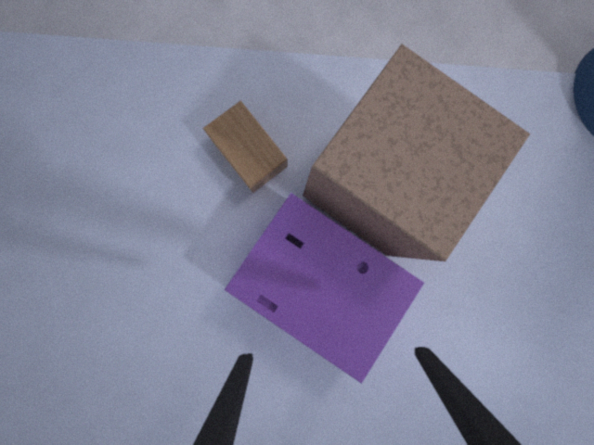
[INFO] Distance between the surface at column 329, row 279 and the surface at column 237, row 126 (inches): 4 in
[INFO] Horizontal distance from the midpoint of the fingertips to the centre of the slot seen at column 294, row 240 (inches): 2 in
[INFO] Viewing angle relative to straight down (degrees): 5°
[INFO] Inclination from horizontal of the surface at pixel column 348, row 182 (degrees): 1°
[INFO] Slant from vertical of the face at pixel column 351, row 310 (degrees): 90°
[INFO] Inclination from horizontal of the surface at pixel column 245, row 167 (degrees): 0°
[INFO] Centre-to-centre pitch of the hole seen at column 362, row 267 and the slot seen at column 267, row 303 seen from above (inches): 2 in
